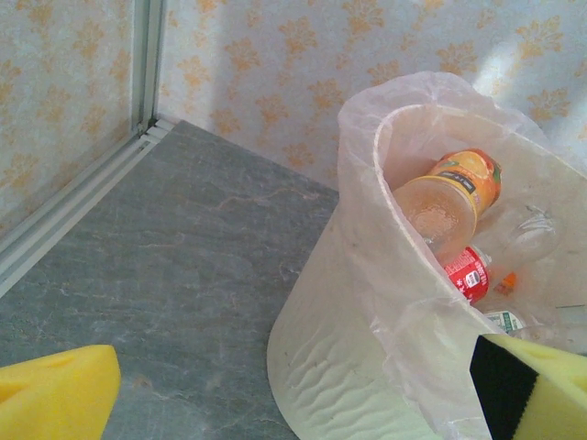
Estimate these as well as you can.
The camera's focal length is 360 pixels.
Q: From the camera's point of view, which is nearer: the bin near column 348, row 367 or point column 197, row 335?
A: The bin near column 348, row 367.
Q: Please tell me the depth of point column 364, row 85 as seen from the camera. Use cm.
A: 54.2 centimeters.
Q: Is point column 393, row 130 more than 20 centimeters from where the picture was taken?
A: Yes.
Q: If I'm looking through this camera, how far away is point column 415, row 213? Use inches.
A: 9.7 inches.
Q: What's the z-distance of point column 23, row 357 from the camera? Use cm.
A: 34.8 centimeters.
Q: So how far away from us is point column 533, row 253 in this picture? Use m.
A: 0.361 meters.
